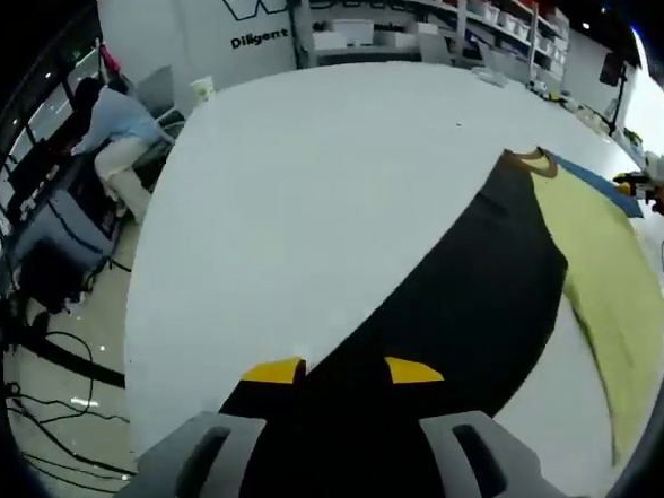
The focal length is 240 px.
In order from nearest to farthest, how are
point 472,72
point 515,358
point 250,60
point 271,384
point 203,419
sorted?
point 203,419 < point 271,384 < point 515,358 < point 472,72 < point 250,60

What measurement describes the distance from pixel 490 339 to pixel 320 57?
2.330m

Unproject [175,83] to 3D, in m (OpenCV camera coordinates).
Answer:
(-1.426, -1.523, 1.438)

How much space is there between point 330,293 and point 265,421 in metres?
0.110

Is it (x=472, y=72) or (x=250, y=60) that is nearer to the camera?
(x=472, y=72)

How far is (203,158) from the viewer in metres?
0.305

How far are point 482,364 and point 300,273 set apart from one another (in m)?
0.145

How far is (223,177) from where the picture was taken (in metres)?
0.264

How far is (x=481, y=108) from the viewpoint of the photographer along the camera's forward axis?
386 mm

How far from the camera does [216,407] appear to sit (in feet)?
0.389

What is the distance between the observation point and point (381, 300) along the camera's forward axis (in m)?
0.158

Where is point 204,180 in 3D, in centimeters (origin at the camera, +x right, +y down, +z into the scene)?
(-16.2, -8.9, 26.8)

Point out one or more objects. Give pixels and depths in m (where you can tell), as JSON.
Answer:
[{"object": "seated person", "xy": [120, 124]}, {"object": "white tabletop", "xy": [339, 175], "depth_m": 0.244}, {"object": "black sleeve", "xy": [464, 288], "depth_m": 0.154}]

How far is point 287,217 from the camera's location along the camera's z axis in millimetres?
212

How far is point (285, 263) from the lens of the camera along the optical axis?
0.599 feet

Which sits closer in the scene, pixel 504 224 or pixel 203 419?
pixel 203 419

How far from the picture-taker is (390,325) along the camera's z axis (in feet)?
0.470

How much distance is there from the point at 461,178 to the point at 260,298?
23.6 centimetres
